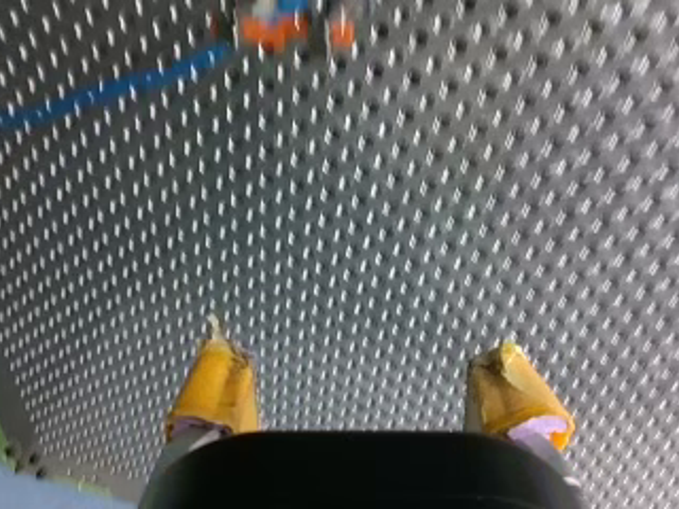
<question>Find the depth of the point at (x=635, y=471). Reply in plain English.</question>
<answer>Looks like 486 mm.</answer>
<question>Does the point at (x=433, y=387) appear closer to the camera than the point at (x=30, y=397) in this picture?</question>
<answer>yes</answer>
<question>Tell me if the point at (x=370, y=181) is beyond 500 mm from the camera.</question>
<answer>no</answer>
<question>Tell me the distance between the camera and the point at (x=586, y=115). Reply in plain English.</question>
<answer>Estimated at 326 mm.</answer>
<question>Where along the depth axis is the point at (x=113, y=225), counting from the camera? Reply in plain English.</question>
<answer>Estimated at 461 mm.</answer>
